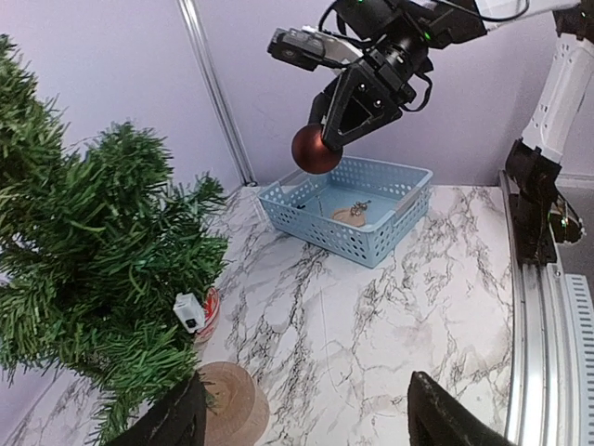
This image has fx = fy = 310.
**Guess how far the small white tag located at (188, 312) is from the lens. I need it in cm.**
Close to 20.8 centimeters.

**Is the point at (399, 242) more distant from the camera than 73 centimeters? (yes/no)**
No.

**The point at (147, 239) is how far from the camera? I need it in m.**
About 0.183 meters.

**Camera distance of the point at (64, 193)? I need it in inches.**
I'd estimate 5.6 inches.

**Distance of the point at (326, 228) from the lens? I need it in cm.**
The depth is 52.0 centimeters.

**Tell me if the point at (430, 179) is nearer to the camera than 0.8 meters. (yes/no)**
Yes.

